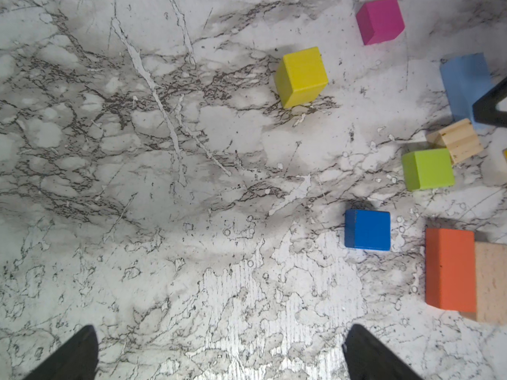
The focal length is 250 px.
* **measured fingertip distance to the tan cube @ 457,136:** 256 mm.
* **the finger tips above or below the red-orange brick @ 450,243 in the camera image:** Below.
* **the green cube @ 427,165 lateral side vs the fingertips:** Right.
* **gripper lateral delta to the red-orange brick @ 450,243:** 188 mm to the right.
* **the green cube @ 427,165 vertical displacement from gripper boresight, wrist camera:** 14 mm up.
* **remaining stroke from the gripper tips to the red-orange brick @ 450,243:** 104 mm.
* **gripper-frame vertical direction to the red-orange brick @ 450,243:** Down.
